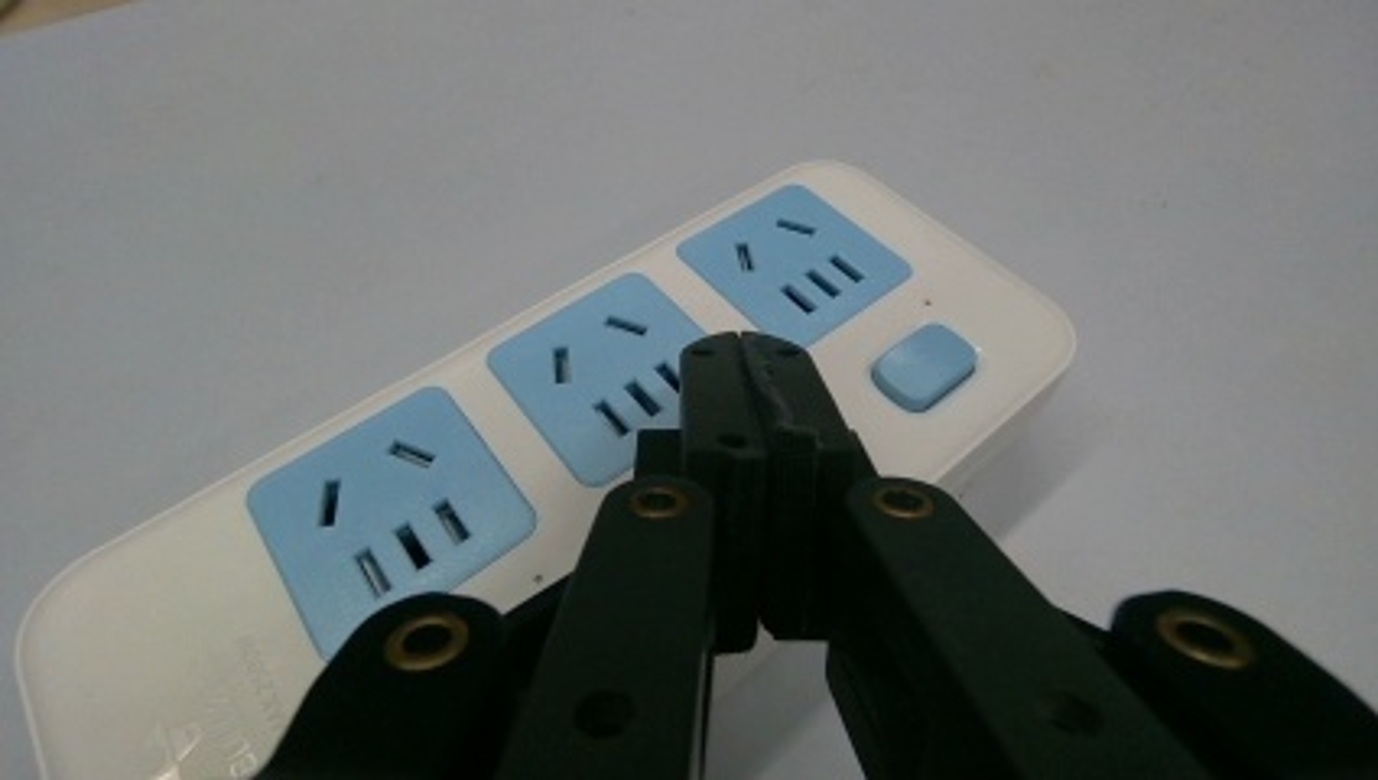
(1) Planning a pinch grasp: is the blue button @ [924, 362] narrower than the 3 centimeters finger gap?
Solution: yes
